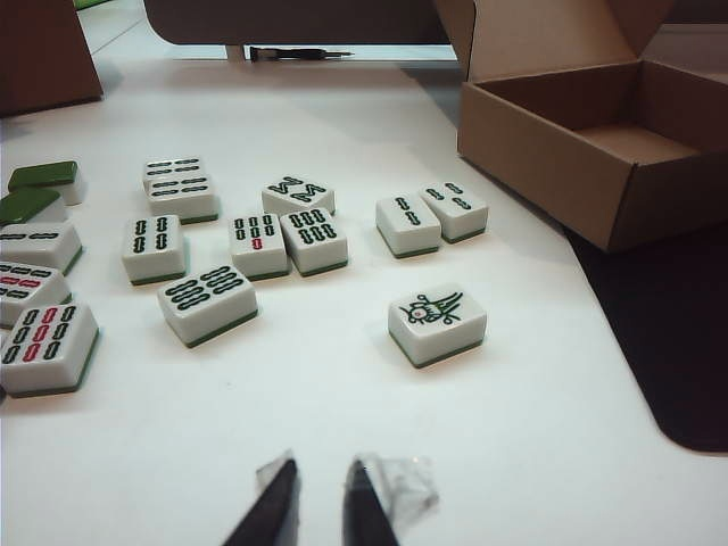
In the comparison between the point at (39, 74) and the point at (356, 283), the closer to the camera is the point at (356, 283).
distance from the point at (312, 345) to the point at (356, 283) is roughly six centimetres
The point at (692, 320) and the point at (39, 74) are sixty-two centimetres apart.
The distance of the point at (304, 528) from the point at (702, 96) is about forty-six centimetres.
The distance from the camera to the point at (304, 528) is twenty centimetres.
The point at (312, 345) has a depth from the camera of twenty-eight centimetres.
